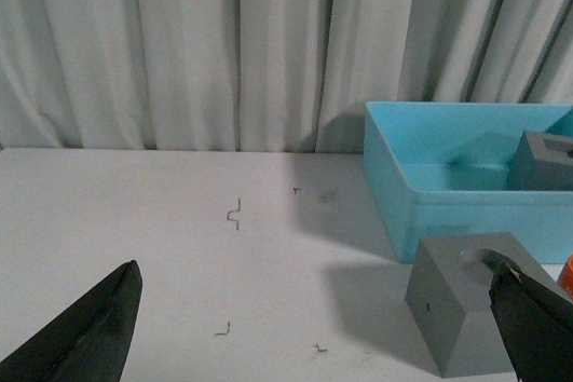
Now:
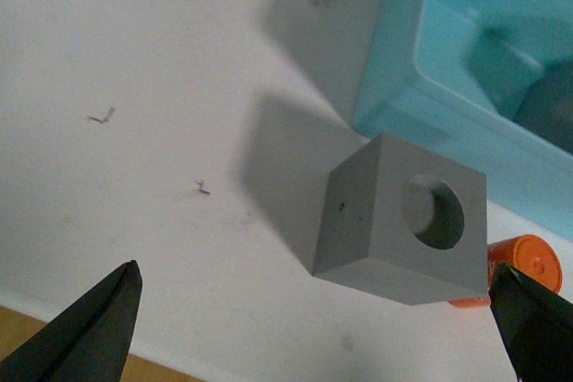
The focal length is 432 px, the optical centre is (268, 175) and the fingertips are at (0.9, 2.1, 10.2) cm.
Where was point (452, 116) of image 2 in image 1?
[461, 209]
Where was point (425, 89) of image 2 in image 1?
[430, 199]
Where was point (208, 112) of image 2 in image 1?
[295, 296]
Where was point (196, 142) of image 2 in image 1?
[298, 319]
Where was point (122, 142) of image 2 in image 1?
[246, 341]
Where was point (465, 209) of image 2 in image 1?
[512, 257]
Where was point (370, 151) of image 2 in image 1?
[421, 254]
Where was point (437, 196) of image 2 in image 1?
[489, 263]
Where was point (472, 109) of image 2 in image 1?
[471, 196]
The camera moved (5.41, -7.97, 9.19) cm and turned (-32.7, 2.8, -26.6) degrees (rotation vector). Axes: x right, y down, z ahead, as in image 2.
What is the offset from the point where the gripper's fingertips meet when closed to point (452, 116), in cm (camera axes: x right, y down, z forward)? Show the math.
Same point in image 1: (461, 209)
Lens distortion: small
Without the rotation = (461, 209) rotated by (32.7, -2.8, 26.6) degrees = (470, 45)
Shift in y = 45 − 116 = -71 px
Pixels from centre = 45 − 175 = -130 px
Depth = (focal length × move down − pixels from centre × move ahead) ÷ shift = (432 × (-7.97) − (-130) × 9.19) ÷ (-71) = (-3443.04 − (-1194.7)) ÷ (-71) = -2248.34 ÷ (-71) = 31.7 cm
Right of the camera = (x − centre x) × depth ÷ focal length = (452 − 268) × 31.7 ÷ 432 = 13.5 cm
Down from the camera = (y − centre y) × depth ÷ focal length = (116 − 175) × 31.7 ÷ 432 = -4.3 cm
From the fingertips = (right, down, depth) − fingertips = (13.5, -4.3, 31.7) − (0.9, 2.1, 10.2) = (12.6, -6.4, 21.5) cm
Would closing now pinch that exact spot? no
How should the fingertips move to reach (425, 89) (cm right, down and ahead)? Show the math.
Same point in image 1: (430, 199)
Lens distortion: small
Without the rotation = (430, 199) rotated by (32.7, -2.8, 26.6) degrees = (450, 20)
Shift in y = 20 − 89 = -69 px
Pixels from centre = 20 − 175 = -155 px
Depth = (focal length × move down − pixels from centre × move ahead) ÷ shift = (432 × (-7.97) − (-155) × 9.19) ÷ (-69) = (-3443.04 − (-1424.45)) ÷ (-69) = -2018.59 ÷ (-69) = 29.3 cm
Right of the camera = (x − centre x) × depth ÷ focal length = (425 − 268) × 29.3 ÷ 432 = 10.6 cm
Down from the camera = (y − centre y) × depth ÷ focal length = (89 − 175) × 29.3 ÷ 432 = -5.8 cm
From the fingertips = (right, down, depth) − fingertips = (10.6, -5.8, 29.3) − (0.9, 2.1, 10.2) = (9.7, -7.9, 19.1) cm
Would closing now pinch that exact spot? no
